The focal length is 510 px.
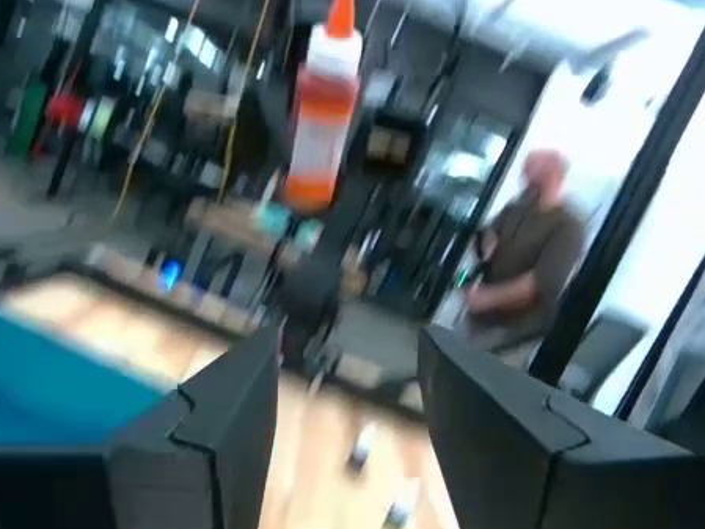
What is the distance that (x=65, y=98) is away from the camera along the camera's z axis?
4.276 metres

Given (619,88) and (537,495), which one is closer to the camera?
(537,495)

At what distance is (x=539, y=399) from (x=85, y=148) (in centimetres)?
502.8

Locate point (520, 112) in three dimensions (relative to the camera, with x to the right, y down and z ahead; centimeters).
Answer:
(135.3, -123.9, 425.0)

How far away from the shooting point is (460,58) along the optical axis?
13.749 ft

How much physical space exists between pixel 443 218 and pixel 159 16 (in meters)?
2.975

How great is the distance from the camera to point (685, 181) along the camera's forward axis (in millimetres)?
3212

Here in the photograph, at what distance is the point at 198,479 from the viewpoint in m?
0.054

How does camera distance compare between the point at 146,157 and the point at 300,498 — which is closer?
the point at 300,498

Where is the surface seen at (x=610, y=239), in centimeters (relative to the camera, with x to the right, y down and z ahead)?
(36.2, -3.6, 75.1)

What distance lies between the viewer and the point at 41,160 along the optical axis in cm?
436.2

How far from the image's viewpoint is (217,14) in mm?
4227

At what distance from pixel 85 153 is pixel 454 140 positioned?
3231 mm

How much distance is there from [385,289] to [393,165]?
3.727 m

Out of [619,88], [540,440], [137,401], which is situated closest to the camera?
[540,440]

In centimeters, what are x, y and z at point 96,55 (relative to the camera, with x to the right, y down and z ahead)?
(-225.4, -184.3, 426.1)

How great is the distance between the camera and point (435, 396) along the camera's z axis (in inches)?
3.73

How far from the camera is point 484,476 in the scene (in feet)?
0.253

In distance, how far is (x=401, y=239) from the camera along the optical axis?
407.5 cm

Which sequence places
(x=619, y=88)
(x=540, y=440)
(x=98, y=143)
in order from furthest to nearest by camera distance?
(x=98, y=143), (x=619, y=88), (x=540, y=440)

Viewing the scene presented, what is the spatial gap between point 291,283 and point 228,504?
0.710 metres

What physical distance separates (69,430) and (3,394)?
0.070 meters

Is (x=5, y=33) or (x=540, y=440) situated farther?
(x=5, y=33)
